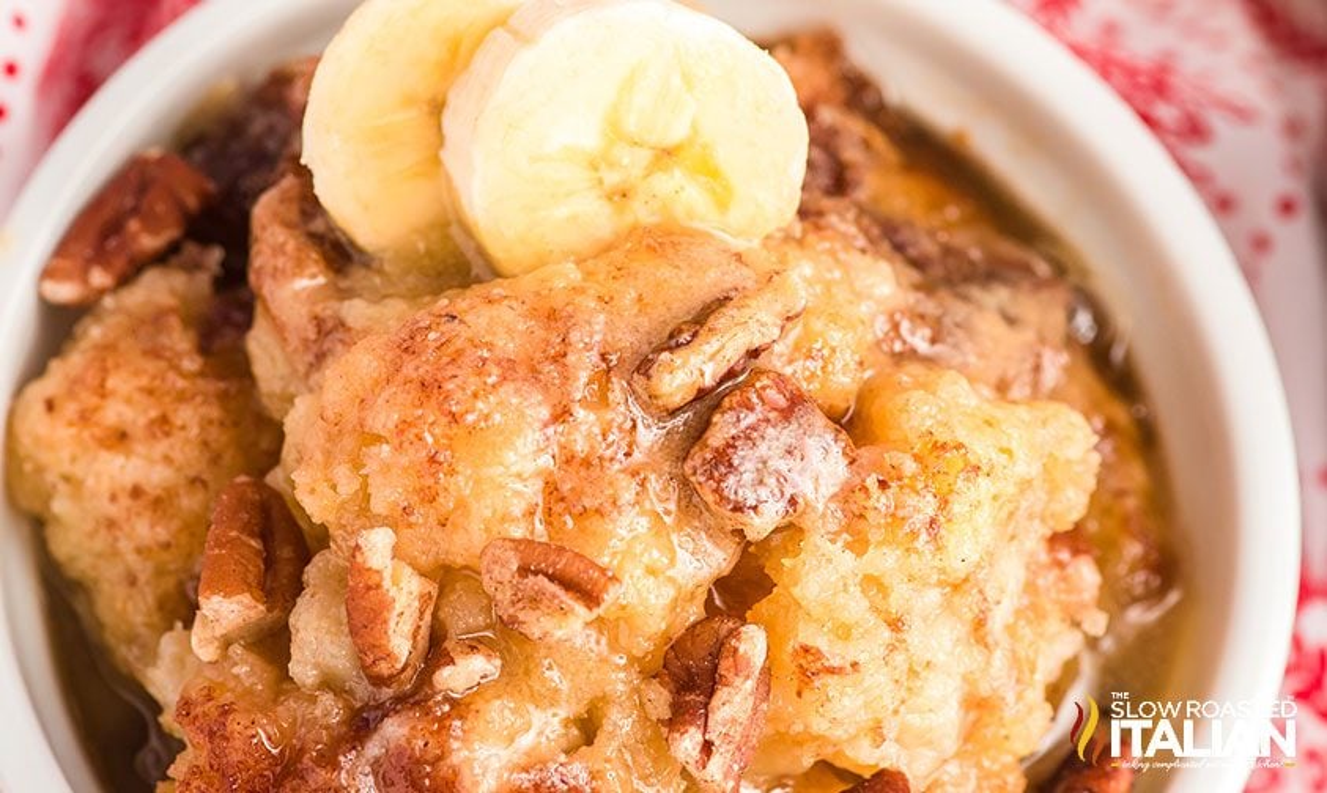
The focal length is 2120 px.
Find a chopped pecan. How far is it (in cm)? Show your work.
Pixel: (247, 568)
Edges: (216, 660), (266, 485)
Span in the image = sqrt((266 - 216)^2 + (660 - 485)^2) = 182 px
Physical span: about 1.6 cm
Distance = focal length * physical span / span in the image = 2120 * 1.6 / 182 = 18.6 cm
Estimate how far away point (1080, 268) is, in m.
0.231
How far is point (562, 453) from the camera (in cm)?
18.0
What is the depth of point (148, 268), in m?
0.214
